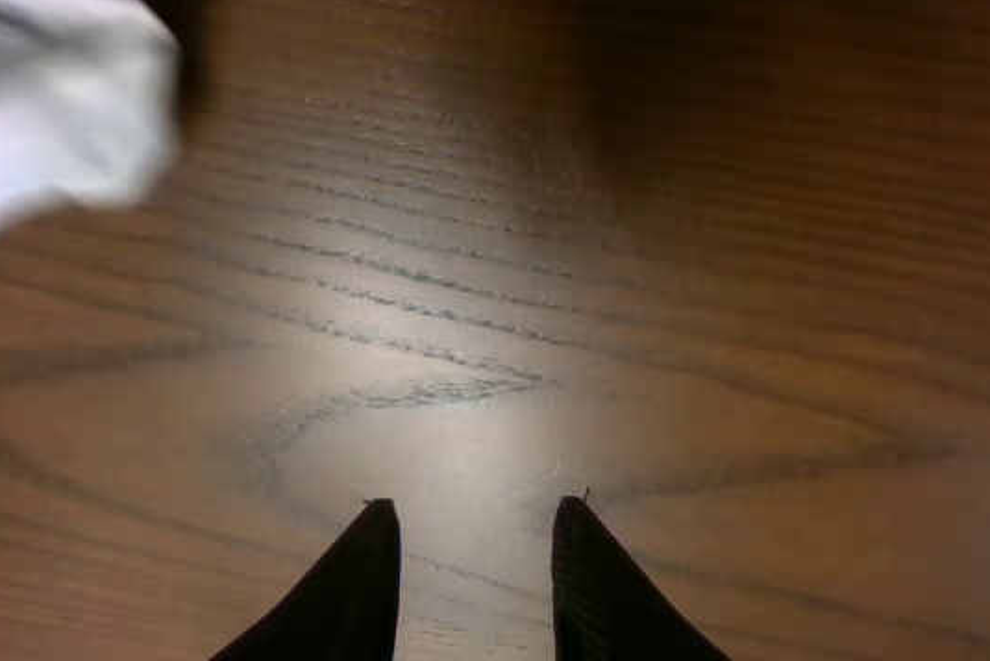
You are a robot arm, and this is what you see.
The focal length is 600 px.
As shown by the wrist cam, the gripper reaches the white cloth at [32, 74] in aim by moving up.
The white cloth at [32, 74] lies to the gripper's left.
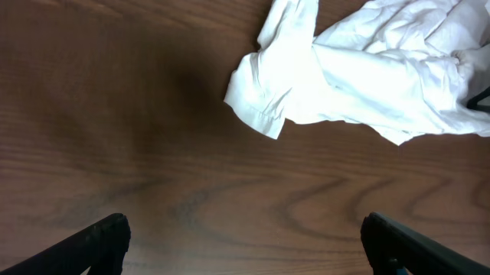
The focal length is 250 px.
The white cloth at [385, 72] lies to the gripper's right.
